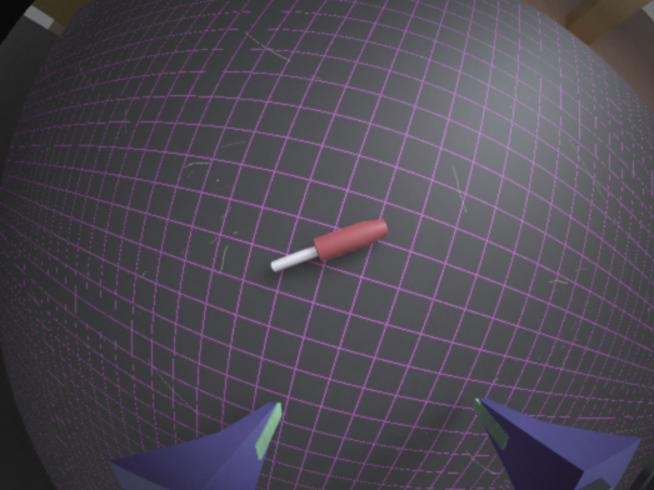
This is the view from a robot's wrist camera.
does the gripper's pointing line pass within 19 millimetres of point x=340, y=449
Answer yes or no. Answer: no
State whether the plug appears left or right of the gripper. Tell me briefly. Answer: I'd say left.
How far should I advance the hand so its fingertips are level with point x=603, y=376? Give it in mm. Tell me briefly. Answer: 9 millimetres along the approach axis.
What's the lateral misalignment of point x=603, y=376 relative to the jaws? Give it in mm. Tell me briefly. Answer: About 146 millimetres to the right.
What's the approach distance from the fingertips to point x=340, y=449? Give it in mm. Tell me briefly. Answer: Approximately 7 millimetres.
